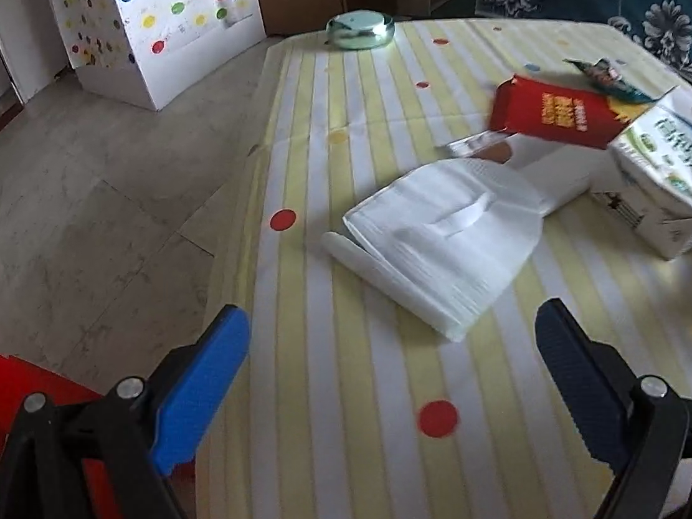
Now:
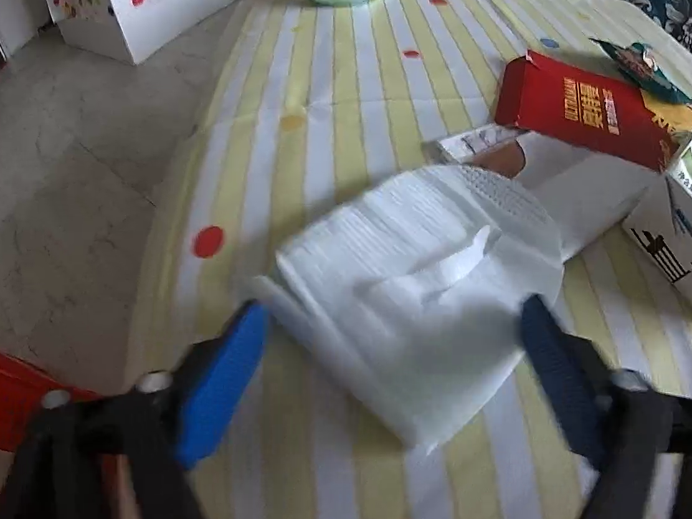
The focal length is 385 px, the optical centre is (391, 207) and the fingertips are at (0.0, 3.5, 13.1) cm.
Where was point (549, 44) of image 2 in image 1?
[532, 68]
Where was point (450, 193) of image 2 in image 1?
[457, 175]
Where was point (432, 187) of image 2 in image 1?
[445, 172]
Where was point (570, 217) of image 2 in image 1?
[547, 186]
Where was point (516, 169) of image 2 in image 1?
[505, 158]
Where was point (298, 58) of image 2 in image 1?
[333, 91]
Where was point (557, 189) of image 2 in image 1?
[537, 169]
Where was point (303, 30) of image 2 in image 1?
[333, 70]
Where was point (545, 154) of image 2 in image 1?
[527, 147]
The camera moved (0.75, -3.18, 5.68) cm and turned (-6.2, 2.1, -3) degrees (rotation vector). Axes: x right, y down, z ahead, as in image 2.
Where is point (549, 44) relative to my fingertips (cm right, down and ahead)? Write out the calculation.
In image 1: (532, 68)
Lens distortion: too large to triangulate
Depth ≈ 24.3 cm
Right of the camera ≈ 11.4 cm
Down from the camera ≈ -11.7 cm
Offset = (right, down, depth) - fingertips = (11.4, -11.7, 24.3) - (0.0, 3.5, 13.1) = (11.4, -15.2, 11.2) cm
Between the fingers? no
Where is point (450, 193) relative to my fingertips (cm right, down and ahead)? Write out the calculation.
In image 1: (457, 175)
Lens distortion: small
With the camera's turn undone = (457, 175) rotated by (6.2, -2.1, 3) degrees = (446, 136)
Parallax in y = 136 - 193 = -57 px
Pixels from centre = 136 - 207 = -71 px
Depth = (focal length * move down - pixels from centre * move ahead) / parallax = (385 * (-3.18) - (-71) * 5.68) / (-57) = (-1224.3 - (-403.28)) / (-57) = -821.02 / (-57) = 14.4 cm
Right of the camera = (x - centre x) * depth / focal length = (450 - 391) * 14.4 / 385 = 2.2 cm
Down from the camera = (y - centre y) * depth / focal length = (193 - 207) * 14.4 / 385 = -0.5 cm
Offset = (right, down, depth) - fingertips = (2.2, -0.5, 14.4) - (0.0, 3.5, 13.1) = (2.2, -4.0, 1.3) cm
Between the fingers? no
